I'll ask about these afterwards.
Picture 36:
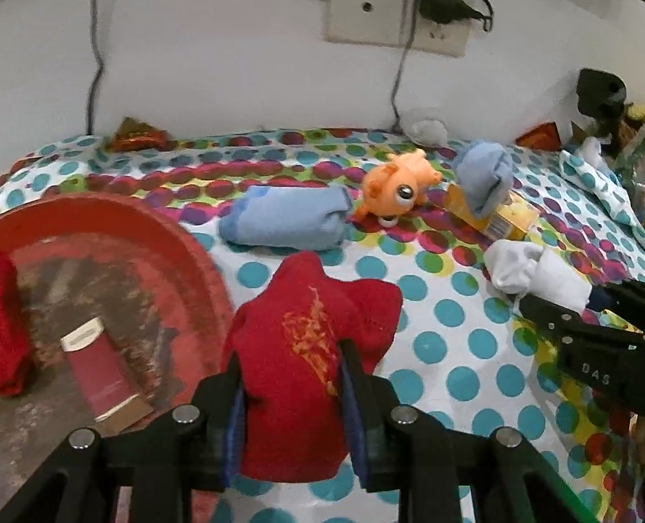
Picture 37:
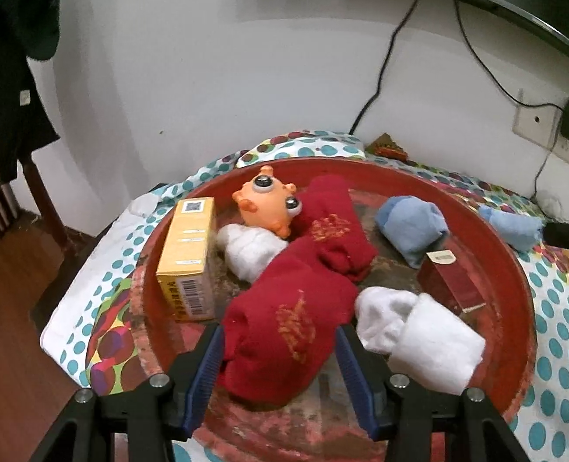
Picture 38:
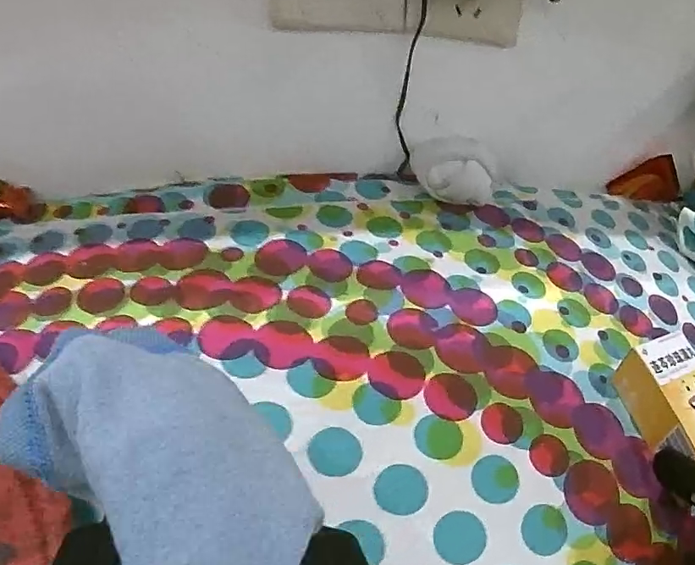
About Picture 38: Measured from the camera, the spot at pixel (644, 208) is forty-three centimetres away.
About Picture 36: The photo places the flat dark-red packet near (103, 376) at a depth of fifteen centimetres.
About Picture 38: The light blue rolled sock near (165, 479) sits nine centimetres from the camera.
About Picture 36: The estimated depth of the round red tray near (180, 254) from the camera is twenty-two centimetres.
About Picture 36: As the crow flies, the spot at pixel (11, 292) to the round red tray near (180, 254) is fourteen centimetres.
